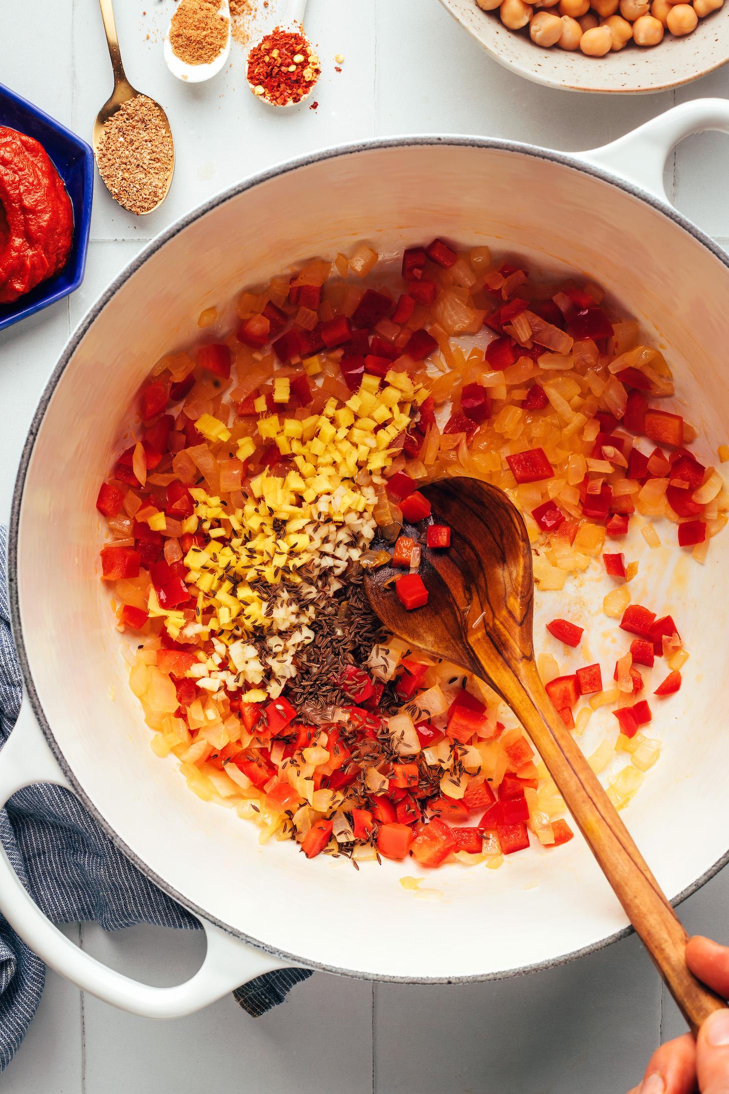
Query: please estimate depth for the ground spice on spoon at column 135, row 155
[a] 41 cm
[b] 27 cm
Result: a
Query: Give me the range from the camera to the point at column 132, row 530.
[a] 41 cm
[b] 23 cm
[c] 73 cm
Result: a
Query: From where this photo was taken, how far away is the point at column 78, row 589?
[a] 39 cm
[b] 27 cm
Result: a
Query: The point at column 306, row 620: more than 30 cm from the lens or not?
[a] Yes
[b] No
Result: a
Query: Please tell me the depth of the point at column 246, row 797 as seen from the camera.
[a] 9 cm
[b] 19 cm
[c] 90 cm
[d] 41 cm
Result: d
Query: Please compute the straight-line distance between the point at column 132, row 530 and the ground spice on spoon at column 135, row 155.
[a] 15 cm
[b] 30 cm
[c] 63 cm
[d] 7 cm
Result: a
